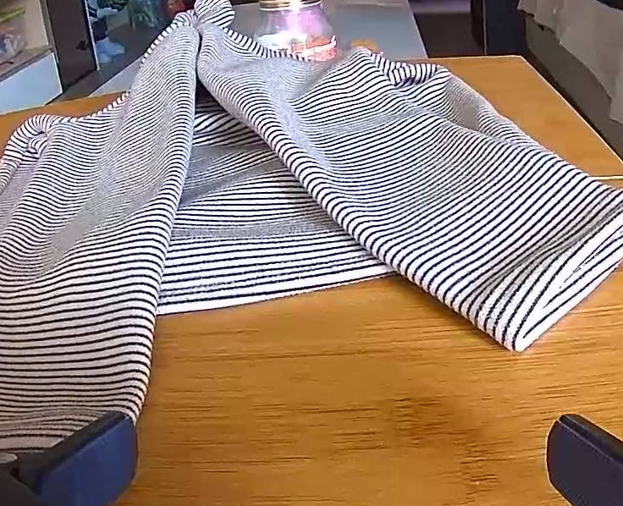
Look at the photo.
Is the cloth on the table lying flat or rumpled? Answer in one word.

Rumpled

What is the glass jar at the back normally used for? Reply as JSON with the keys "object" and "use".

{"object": "glass jar", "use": "holding or storing things"}

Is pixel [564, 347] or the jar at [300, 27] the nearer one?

It's pixel [564, 347].

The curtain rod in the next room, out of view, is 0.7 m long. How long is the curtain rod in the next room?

The curtain rod in the next room is 0.7 m long.

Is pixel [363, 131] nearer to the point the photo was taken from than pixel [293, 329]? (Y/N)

N

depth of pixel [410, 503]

The depth is 15.6 cm.

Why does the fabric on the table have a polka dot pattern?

The fabric doesn't have polka dots; it has dark and white stripes.

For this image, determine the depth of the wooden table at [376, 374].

About 20.0 cm.

